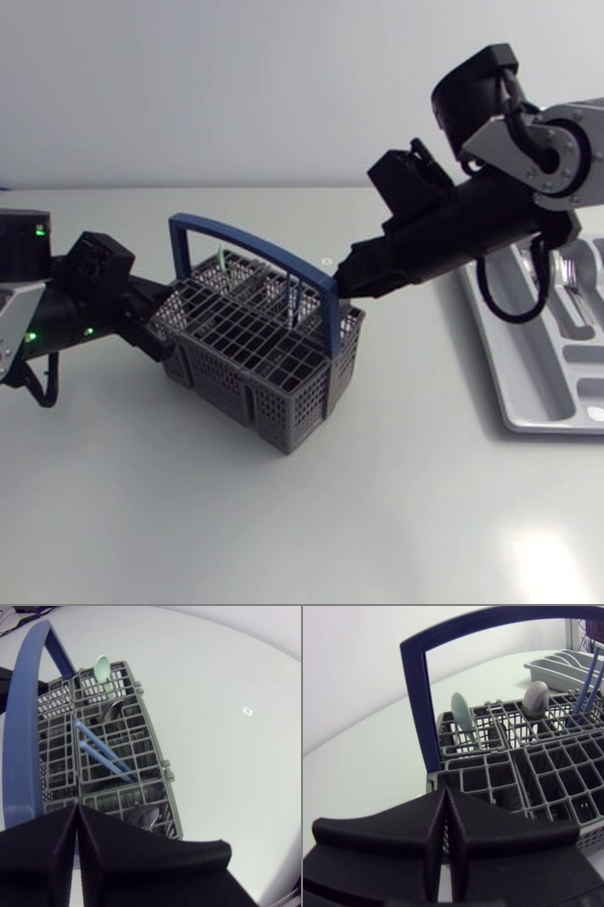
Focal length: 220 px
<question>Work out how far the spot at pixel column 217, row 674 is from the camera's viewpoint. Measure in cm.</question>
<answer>~40.2 cm</answer>
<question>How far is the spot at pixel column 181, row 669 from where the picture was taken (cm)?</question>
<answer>~41.6 cm</answer>
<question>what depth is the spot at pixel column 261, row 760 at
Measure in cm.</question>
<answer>~30.9 cm</answer>
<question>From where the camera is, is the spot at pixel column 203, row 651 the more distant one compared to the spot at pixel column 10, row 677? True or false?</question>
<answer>True</answer>
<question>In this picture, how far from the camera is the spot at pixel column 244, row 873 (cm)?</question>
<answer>~23.5 cm</answer>
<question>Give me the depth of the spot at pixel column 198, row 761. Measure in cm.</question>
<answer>~31.6 cm</answer>
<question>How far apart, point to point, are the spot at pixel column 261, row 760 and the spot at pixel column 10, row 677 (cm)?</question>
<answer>~36.7 cm</answer>
